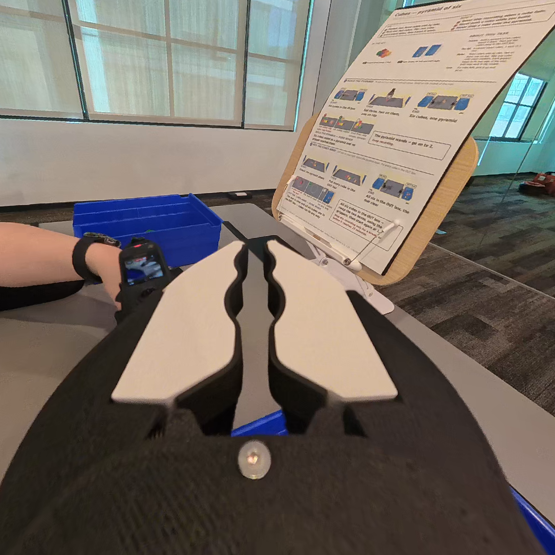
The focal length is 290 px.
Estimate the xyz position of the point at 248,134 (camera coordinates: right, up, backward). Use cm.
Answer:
(-34.3, 166.3, -316.3)

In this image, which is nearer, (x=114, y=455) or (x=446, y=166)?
(x=114, y=455)

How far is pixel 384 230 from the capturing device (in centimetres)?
42.4

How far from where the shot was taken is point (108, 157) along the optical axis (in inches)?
99.51

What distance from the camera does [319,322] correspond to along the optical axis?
86 mm

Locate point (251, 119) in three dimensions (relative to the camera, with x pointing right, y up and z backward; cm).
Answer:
(-30.4, 182.7, -313.3)

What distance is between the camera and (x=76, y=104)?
2230 mm

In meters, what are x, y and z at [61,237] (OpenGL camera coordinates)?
(-0.294, 0.057, -0.366)

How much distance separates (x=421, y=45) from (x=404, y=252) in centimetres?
34.5

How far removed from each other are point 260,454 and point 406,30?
2.207 feet

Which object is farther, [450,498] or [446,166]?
[446,166]

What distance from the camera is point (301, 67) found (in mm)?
3129

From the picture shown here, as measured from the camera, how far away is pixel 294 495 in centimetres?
4.9

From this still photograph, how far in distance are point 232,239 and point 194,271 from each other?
69.0 cm

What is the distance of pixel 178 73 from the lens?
2523 millimetres

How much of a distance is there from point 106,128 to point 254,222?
94.81 inches

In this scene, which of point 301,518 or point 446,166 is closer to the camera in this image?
point 301,518

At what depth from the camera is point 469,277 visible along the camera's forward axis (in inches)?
92.87

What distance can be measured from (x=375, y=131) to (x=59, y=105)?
2883 millimetres

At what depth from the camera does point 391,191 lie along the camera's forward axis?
0.436m

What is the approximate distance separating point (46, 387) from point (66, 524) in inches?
17.16
